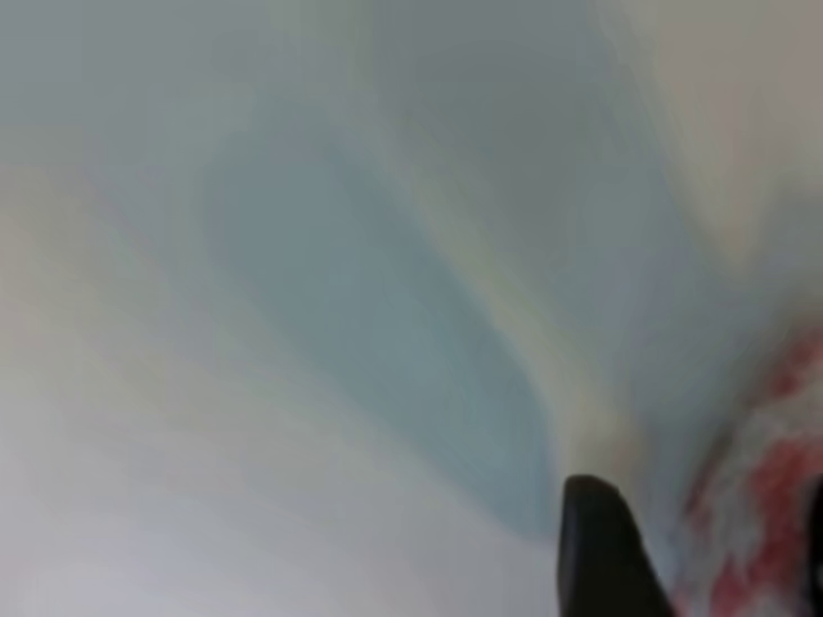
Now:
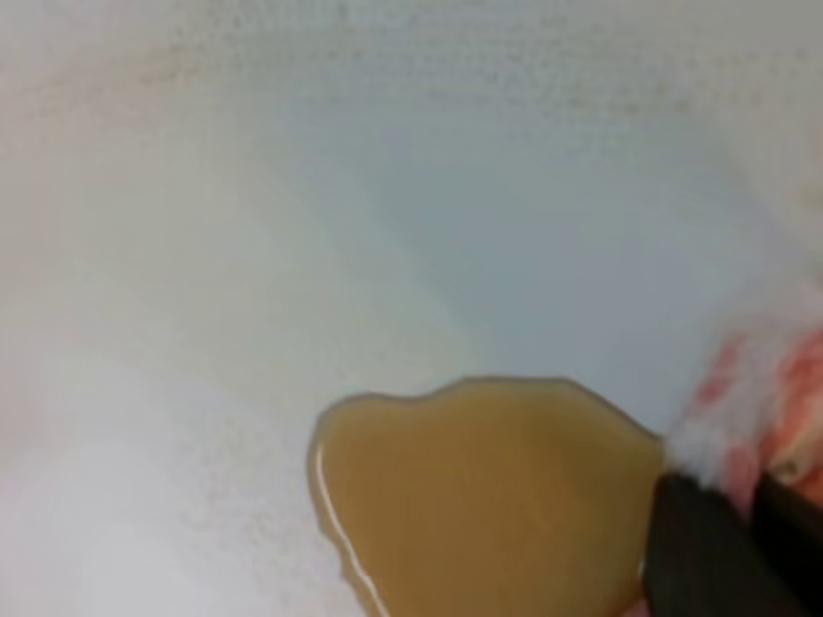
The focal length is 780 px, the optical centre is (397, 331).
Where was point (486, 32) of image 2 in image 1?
out of view
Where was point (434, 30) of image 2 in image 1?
out of view
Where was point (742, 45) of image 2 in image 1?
out of view
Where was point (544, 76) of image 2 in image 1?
out of view
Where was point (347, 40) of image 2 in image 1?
out of view
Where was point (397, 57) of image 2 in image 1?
out of view
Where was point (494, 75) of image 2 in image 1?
out of view
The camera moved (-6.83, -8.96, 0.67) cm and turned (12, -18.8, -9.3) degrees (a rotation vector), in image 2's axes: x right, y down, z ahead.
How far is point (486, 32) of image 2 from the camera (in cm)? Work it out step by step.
In image 1: out of view, so can't triangulate
Depth by eye: about 14.0 cm
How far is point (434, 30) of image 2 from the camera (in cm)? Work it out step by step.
In image 1: out of view, so can't triangulate
Depth by eye: about 14.2 cm
